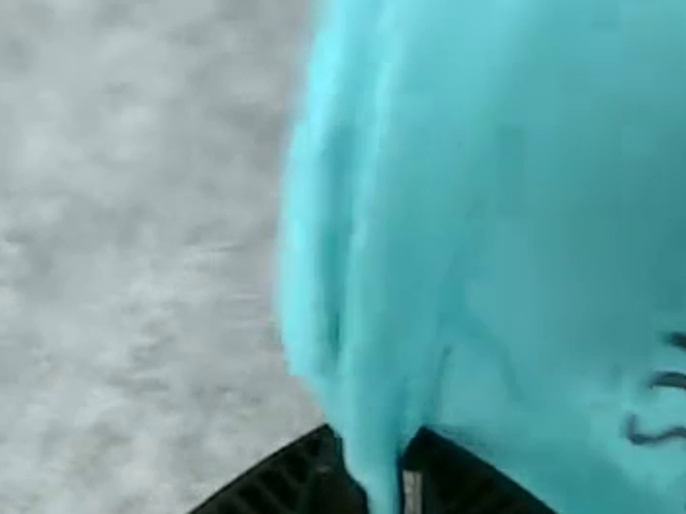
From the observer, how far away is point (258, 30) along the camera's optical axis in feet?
0.36

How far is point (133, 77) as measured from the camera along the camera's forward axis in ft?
0.38

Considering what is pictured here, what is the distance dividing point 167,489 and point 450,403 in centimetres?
5.3

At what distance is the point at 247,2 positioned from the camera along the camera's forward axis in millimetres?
110

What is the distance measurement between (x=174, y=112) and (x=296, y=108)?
1.6cm

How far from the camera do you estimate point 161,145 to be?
0.392ft

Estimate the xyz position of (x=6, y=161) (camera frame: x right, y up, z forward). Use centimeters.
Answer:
(-4.4, 1.2, 12.2)

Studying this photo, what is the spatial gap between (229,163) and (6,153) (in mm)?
29

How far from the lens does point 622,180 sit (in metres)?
0.12

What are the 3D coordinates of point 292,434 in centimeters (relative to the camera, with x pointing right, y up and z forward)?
(-0.8, -2.8, 14.2)

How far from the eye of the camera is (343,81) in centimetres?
11.0

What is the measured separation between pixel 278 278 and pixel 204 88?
0.094ft

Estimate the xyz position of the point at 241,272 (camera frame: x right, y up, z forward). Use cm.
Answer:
(-1.4, -0.2, 12.8)

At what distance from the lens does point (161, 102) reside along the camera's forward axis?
0.12 meters

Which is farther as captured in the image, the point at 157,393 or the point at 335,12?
the point at 157,393

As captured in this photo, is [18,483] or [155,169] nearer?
[155,169]

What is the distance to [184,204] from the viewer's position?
123mm

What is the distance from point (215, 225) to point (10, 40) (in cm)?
3.4

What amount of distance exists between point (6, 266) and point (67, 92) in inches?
1.13

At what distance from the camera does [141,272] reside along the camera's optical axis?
0.13 m

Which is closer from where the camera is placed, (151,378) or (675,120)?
(675,120)
